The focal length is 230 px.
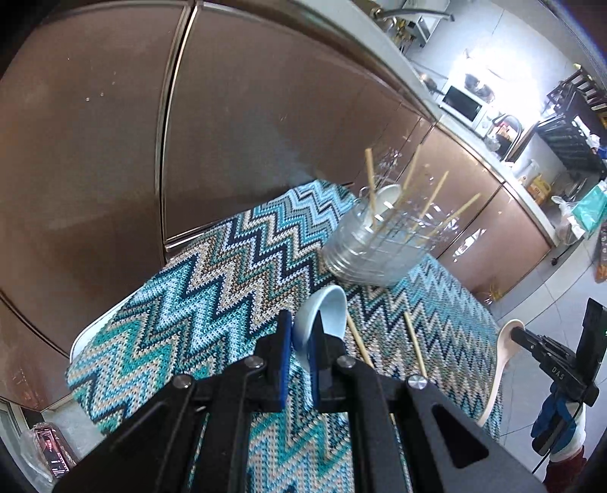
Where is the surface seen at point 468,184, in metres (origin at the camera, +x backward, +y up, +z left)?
(-0.879, 0.348, -0.822)

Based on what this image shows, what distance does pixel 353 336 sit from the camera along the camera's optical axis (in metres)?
0.264

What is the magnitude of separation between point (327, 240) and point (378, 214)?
0.095m

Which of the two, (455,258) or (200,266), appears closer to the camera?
(200,266)

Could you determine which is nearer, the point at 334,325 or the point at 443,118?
the point at 334,325

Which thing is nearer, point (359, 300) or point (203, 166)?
point (203, 166)

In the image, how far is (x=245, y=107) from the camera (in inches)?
8.82

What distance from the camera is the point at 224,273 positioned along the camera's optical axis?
0.827ft

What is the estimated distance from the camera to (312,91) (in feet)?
0.890

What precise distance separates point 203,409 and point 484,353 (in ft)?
1.680

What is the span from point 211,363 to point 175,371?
0.035 m

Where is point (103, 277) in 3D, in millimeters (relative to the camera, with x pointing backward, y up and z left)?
(-227, -29, 263)

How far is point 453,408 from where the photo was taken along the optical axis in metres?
0.049

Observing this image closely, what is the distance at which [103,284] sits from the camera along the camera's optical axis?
234 mm

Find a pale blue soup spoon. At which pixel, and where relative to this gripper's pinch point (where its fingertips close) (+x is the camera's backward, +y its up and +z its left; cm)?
(326, 311), offset (1.0, 0.5, -1.4)

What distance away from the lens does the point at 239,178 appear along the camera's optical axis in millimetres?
316

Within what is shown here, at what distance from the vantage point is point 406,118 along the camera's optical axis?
583mm

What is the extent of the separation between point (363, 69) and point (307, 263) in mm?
342
